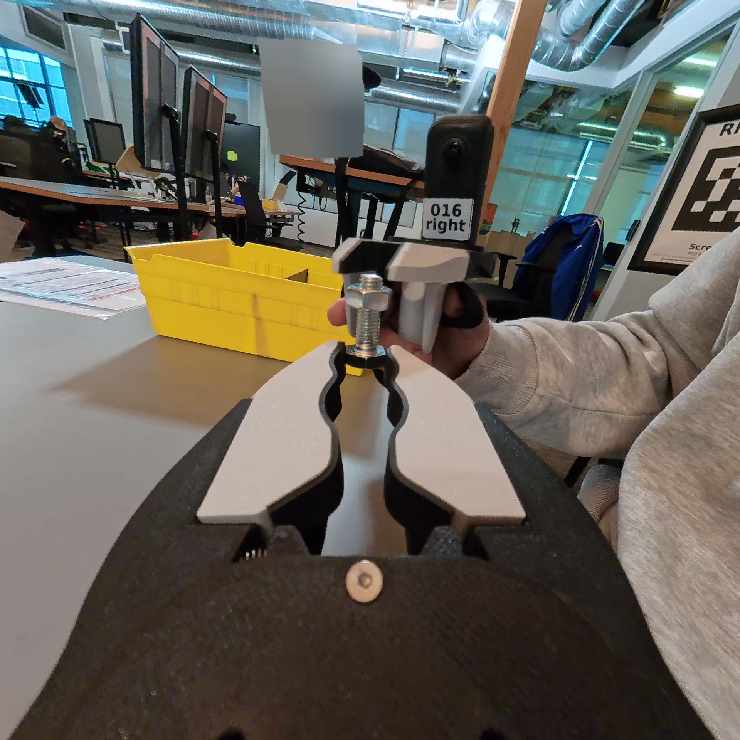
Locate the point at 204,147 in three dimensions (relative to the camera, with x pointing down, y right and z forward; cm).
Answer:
(-84.8, -63.1, 118.3)

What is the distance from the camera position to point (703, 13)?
2163 millimetres

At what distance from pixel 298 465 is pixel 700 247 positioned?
3.092ft

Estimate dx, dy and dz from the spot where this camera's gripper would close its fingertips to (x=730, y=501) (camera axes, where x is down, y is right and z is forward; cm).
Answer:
(8.8, 21.6, 4.1)

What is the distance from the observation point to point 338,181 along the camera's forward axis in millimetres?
1474

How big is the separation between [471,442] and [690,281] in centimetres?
33.8

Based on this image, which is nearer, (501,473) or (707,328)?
(501,473)

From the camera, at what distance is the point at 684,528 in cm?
19.0

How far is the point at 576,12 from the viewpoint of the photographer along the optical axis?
250.2cm

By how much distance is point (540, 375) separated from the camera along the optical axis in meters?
0.289

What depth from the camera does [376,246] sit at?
0.169 m

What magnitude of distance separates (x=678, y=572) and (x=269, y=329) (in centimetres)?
38.3

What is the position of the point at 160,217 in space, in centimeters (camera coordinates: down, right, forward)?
(-110.4, -152.0, 224.8)

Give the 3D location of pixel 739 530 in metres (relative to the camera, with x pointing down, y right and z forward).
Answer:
(0.092, 0.212, 0.178)

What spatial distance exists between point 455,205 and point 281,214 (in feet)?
15.420

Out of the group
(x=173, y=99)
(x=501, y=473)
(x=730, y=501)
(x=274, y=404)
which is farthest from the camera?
(x=173, y=99)

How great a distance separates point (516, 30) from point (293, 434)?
10.375ft

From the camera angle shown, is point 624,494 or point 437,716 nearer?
point 437,716

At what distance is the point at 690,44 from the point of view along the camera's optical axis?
2.271 m

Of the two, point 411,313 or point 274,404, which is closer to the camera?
point 274,404

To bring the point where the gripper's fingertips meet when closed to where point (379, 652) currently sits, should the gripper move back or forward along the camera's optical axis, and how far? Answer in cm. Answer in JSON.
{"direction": "back", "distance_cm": 10.2}

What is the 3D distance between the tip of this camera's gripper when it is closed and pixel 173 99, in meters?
1.264

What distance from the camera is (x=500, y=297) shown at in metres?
2.039

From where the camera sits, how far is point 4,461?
0.657 feet

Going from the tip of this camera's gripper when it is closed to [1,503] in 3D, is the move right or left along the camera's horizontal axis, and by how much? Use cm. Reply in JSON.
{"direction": "left", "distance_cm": 20.8}

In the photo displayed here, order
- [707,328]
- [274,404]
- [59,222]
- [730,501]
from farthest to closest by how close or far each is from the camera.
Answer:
[59,222], [707,328], [730,501], [274,404]

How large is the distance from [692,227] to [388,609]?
96.5 cm
